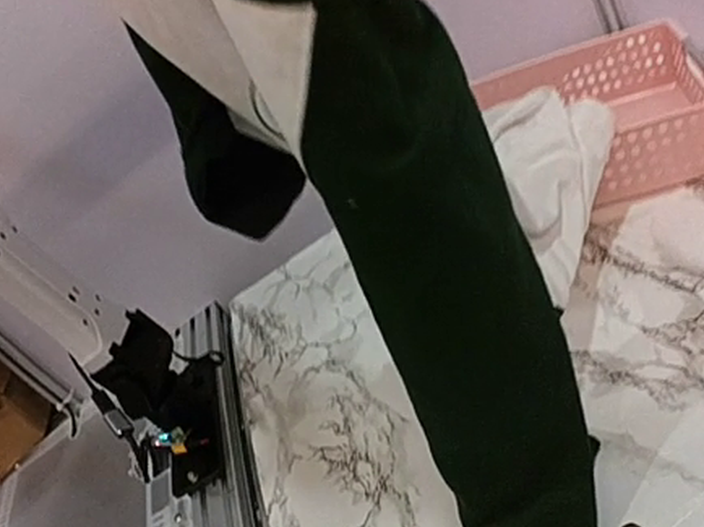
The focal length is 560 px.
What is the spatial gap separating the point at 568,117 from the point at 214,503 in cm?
48.3

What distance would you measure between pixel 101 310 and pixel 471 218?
0.417 m

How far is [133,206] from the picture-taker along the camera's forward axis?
697 millimetres

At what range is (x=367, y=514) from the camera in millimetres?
389

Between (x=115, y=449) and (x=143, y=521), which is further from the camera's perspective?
(x=115, y=449)

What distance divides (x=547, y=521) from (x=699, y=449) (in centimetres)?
11.4

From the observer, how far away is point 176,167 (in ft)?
2.258

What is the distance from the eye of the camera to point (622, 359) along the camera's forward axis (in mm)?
369

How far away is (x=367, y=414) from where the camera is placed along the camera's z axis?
1.527ft

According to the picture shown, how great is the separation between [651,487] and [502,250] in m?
0.203

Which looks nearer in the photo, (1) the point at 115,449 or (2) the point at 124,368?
(2) the point at 124,368

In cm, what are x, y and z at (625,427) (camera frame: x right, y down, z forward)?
(18.3, 11.0, 32.9)

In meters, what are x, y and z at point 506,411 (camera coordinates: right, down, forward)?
(0.072, 0.069, 0.245)

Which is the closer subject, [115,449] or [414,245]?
[414,245]

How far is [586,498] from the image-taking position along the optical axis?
0.275m

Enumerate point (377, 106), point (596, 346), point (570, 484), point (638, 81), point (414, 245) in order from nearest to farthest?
point (377, 106) → point (414, 245) → point (570, 484) → point (596, 346) → point (638, 81)

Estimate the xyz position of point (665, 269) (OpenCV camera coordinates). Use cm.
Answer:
(25.5, 0.4, 40.1)

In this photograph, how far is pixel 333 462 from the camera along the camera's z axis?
44.6 centimetres

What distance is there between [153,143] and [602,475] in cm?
61.5

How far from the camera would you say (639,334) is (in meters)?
0.375

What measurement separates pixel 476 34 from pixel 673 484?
0.612 meters

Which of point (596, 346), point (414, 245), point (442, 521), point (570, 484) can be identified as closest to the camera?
point (414, 245)

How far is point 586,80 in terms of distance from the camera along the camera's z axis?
59.4 centimetres
